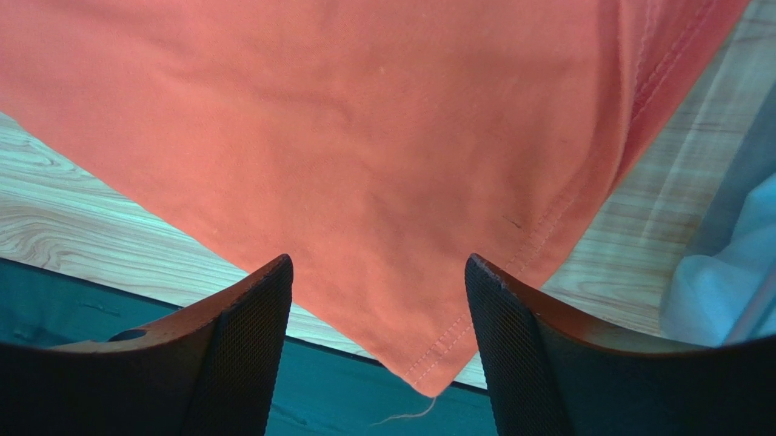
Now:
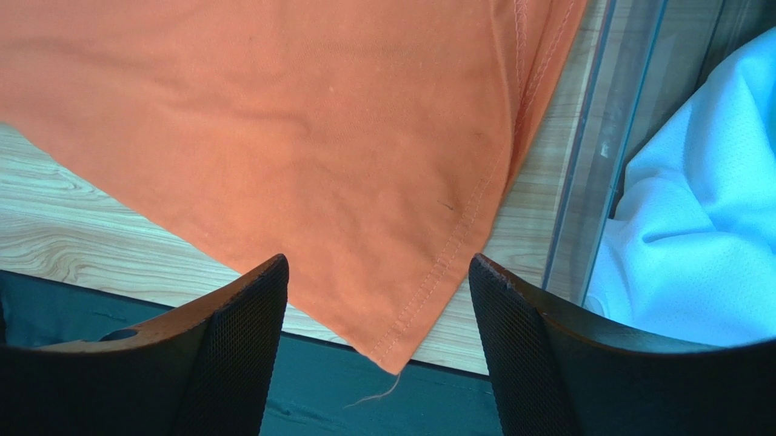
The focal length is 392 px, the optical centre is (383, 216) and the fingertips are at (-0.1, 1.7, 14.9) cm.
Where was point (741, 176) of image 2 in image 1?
out of view
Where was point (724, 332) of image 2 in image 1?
out of view
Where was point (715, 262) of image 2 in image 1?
out of view
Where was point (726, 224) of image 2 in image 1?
out of view
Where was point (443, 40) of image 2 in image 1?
[538, 18]
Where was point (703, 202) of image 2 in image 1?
out of view
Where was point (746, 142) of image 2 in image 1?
out of view
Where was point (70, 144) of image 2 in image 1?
[42, 111]
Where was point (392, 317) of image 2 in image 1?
[432, 337]
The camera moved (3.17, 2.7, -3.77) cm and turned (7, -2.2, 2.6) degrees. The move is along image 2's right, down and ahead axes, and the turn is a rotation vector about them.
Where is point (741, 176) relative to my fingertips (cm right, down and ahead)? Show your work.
Match in image 1: out of view, so can't triangulate
Depth by eye ≈ 14.6 cm
Right of the camera ≈ 13.5 cm
Down from the camera ≈ -1.5 cm
From the fingertips = (right, down, depth) - fingertips = (13.5, -1.5, 14.6) - (-0.1, 1.7, 14.9) = (13.6, -3.2, -0.3) cm
Would closing now pinch that exact spot? no
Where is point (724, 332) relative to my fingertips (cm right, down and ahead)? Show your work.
Match in image 1: out of view, so can't triangulate
Depth by eye ≈ 14.3 cm
Right of the camera ≈ 12.6 cm
Down from the camera ≈ 4.3 cm
From the fingertips = (right, down, depth) - fingertips = (12.6, 4.3, 14.3) - (-0.1, 1.7, 14.9) = (12.7, 2.6, -0.6) cm
Would closing now pinch that exact spot? no
